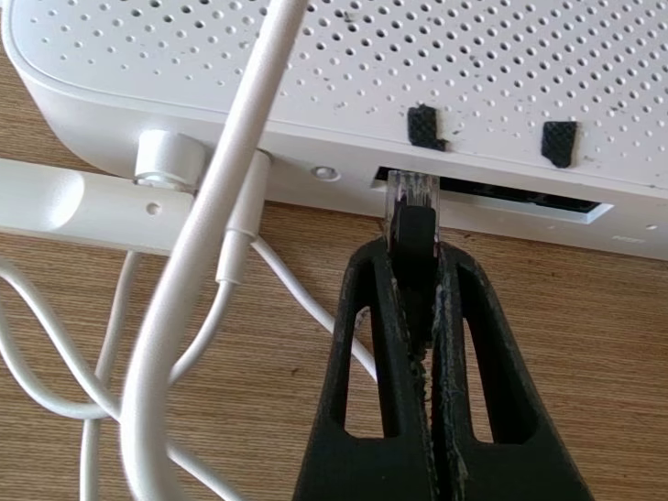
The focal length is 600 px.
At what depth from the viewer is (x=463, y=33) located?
0.439 ft

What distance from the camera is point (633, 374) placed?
0.495 feet

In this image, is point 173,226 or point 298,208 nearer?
point 173,226

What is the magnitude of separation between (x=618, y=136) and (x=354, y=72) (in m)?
0.060

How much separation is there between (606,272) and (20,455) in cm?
15.2

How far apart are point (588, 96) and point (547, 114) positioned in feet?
0.039

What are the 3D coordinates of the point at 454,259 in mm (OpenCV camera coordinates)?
(25, 2, 120)

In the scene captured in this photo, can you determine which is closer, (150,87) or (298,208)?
(150,87)

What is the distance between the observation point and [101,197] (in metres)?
0.121

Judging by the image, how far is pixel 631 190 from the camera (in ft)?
0.421

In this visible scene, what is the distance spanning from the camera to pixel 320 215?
0.508ft

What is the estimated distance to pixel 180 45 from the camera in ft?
0.408

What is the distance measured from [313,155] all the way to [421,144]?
2.3cm

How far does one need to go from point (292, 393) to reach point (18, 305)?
6.6 cm

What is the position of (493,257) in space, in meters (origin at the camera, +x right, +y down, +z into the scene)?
(0.043, 0.002, 0.157)

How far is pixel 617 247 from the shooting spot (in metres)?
0.157

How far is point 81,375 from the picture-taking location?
117 millimetres

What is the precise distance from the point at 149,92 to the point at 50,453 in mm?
80

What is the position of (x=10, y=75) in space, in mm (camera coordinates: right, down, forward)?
(-83, -45, 159)

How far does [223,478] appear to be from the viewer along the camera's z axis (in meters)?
0.124
